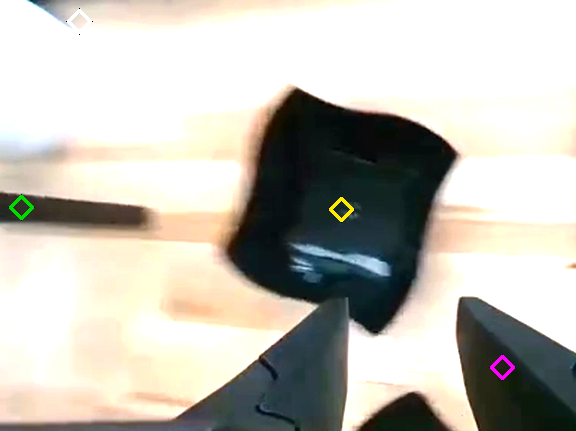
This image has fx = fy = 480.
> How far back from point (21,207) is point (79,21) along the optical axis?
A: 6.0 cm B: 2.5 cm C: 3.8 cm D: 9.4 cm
D
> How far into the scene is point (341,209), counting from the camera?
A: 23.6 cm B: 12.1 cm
A
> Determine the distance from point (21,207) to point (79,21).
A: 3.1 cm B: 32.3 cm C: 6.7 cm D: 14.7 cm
D
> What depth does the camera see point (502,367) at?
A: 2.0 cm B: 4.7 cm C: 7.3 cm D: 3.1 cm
C
